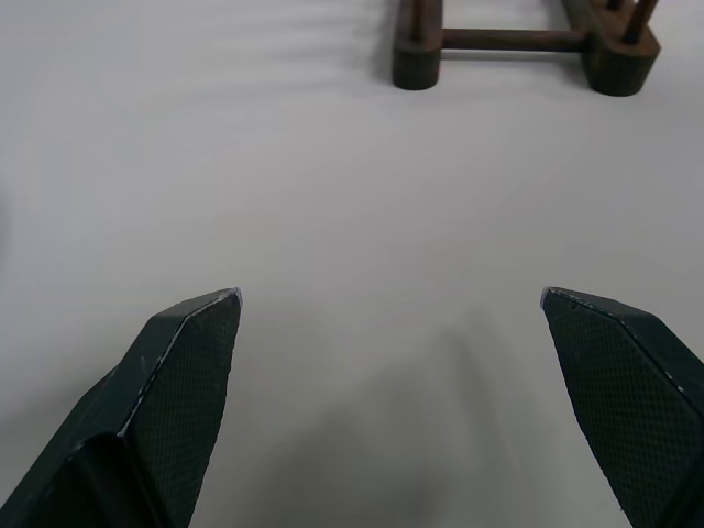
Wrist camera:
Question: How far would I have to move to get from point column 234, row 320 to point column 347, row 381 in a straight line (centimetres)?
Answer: Roughly 3.6 cm.

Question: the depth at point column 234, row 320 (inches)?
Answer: Roughly 3.7 in.

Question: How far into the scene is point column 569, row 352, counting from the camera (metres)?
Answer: Roughly 0.090 m.

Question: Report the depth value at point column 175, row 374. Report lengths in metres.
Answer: Roughly 0.067 m.

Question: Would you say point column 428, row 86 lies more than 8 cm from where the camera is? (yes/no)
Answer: Yes.

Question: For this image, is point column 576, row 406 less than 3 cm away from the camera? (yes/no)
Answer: No.

